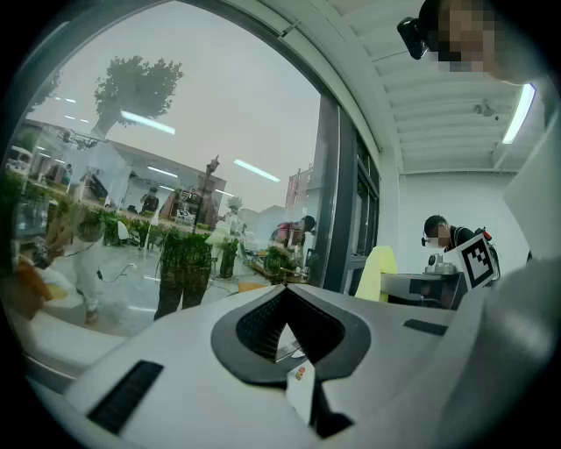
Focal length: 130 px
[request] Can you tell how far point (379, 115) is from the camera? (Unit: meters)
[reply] 0.973 meters.
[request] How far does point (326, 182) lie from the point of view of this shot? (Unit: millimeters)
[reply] 880 millimeters.
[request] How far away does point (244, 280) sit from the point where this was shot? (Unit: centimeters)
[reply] 52.8 centimeters.
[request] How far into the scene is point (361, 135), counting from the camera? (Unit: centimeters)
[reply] 87.1 centimeters.
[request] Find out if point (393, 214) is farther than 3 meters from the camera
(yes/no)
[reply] No.
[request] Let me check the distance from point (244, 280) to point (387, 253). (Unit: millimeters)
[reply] 522 millimeters.
